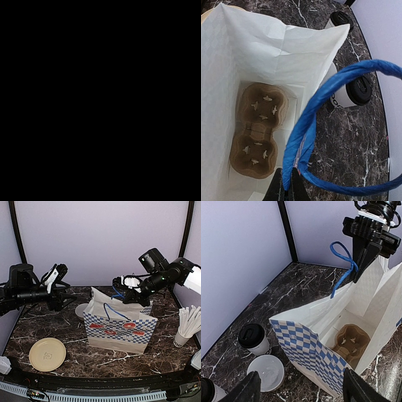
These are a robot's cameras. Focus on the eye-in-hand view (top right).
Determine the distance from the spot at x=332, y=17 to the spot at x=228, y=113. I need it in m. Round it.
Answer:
My estimate is 0.41m.
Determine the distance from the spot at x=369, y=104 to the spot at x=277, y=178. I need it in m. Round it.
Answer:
My estimate is 0.51m.
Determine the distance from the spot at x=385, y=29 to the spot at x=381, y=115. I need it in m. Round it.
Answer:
My estimate is 0.37m.
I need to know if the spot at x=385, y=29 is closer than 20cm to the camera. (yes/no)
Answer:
no
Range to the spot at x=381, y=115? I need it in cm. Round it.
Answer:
Roughly 52cm.
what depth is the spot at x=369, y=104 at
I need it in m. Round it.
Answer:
0.51m or so.
